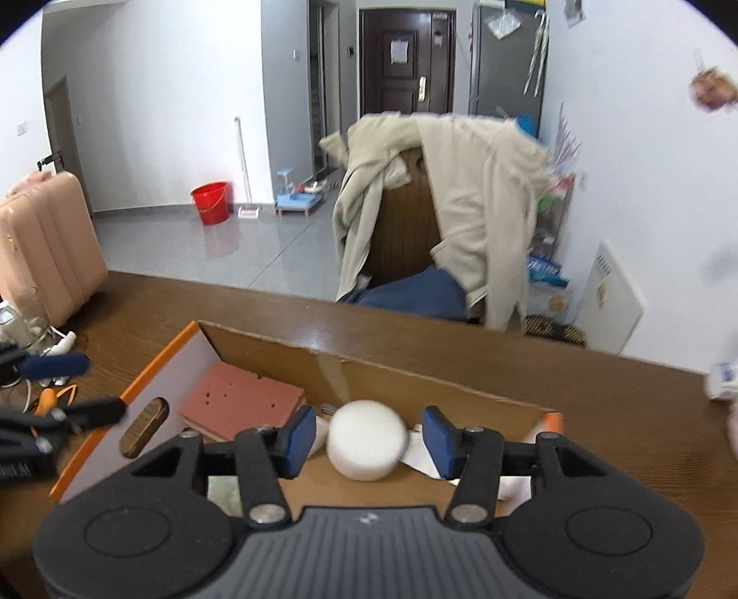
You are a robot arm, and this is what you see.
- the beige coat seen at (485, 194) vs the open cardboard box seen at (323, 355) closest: open cardboard box
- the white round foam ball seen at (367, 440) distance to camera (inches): 9.5
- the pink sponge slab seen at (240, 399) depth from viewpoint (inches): 10.7
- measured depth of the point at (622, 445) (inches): 10.3
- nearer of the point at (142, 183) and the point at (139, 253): point at (139, 253)
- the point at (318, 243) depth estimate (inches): 84.7
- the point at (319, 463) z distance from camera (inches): 10.3
